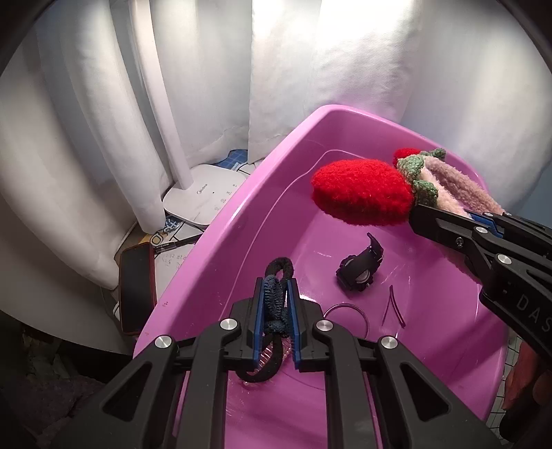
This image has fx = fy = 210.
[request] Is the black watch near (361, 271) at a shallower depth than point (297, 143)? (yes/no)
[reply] no
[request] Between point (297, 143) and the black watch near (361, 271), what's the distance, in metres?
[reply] 0.175 m
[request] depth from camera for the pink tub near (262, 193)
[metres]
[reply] 0.156 m
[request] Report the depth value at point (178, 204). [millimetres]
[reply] 365 mm
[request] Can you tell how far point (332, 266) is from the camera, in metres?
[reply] 0.312 m
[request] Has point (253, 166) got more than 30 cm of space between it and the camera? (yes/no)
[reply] yes
